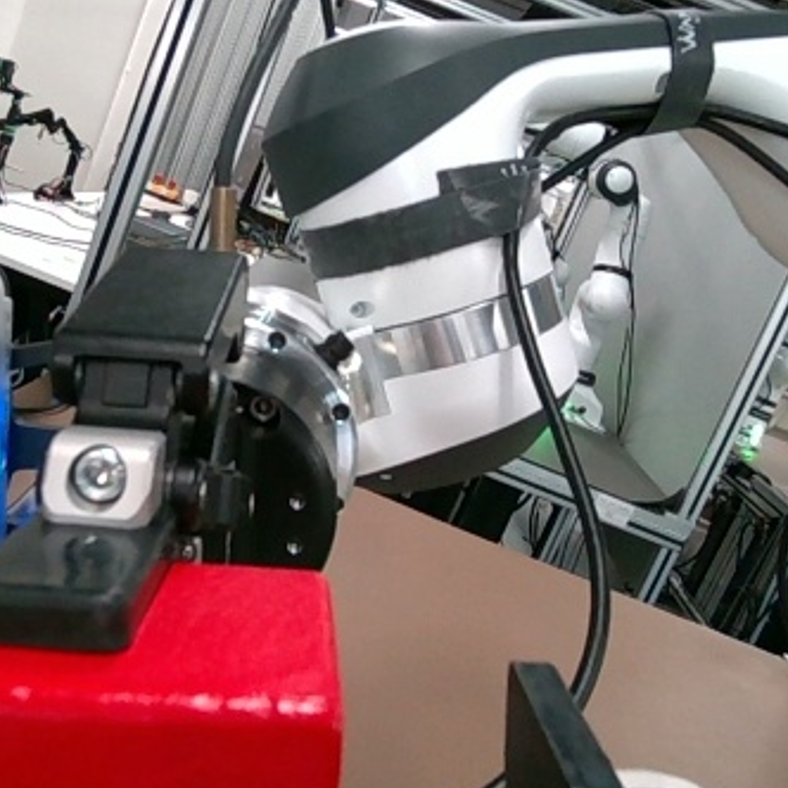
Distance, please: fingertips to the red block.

0.057 meters

